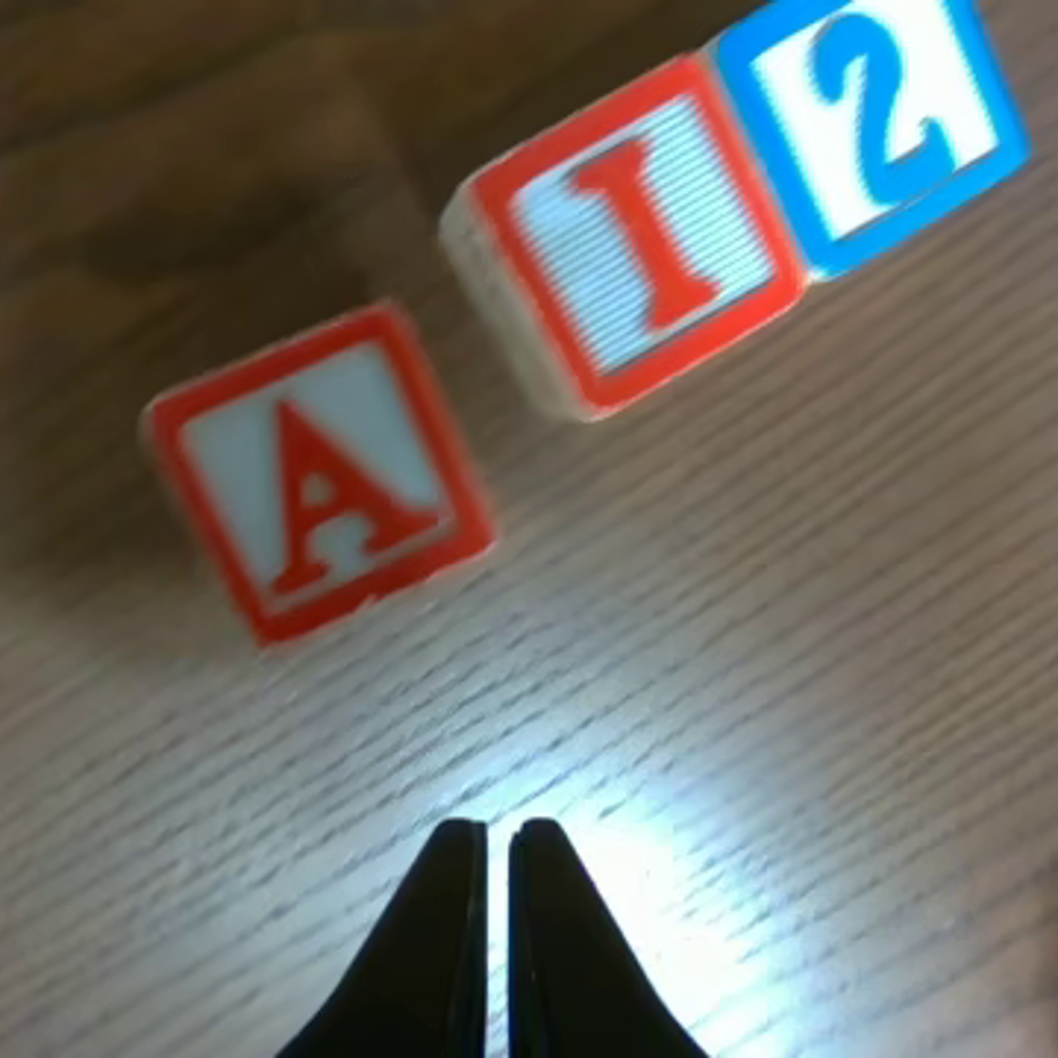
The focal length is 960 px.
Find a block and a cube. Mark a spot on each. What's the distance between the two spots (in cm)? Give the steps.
Block: at (304, 442), depth ≈ 10.2 cm
Cube: at (612, 233), depth ≈ 10.3 cm
Offset across the image ≈ 4.0 cm
Depth offset = 10.3 − 10.2 = 0.1 cm
Total distance = √(offset across the image² + depth offset²) = √(4.0² + 0.1²) = 4.0 cm
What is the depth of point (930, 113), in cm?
10.6
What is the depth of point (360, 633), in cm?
13.7
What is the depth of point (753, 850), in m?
0.153
